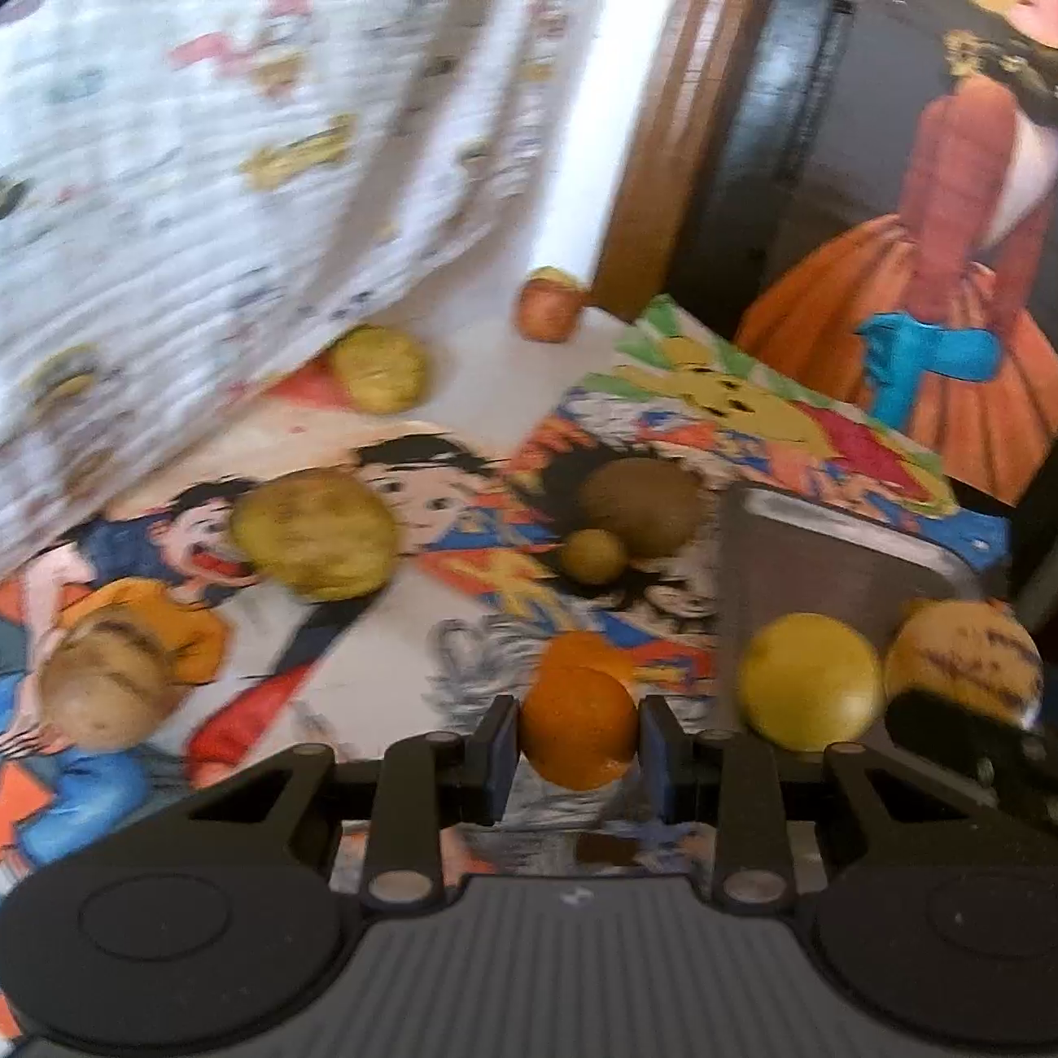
Query: If the orange located at (x=574, y=648) should be pushed away from the lemon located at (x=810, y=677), do the fingers go on its right or left side in the camera image?
Result: Right
Query: If you cut the photo in half but wanted to keep the part of the tray located at (x=792, y=553), which half would you throw away, right or left?
Result: Left
Query: A curtain drawn across the picture starting from the left side would cover which first, the lemon or the orange located at (x=574, y=648)?
Result: The orange
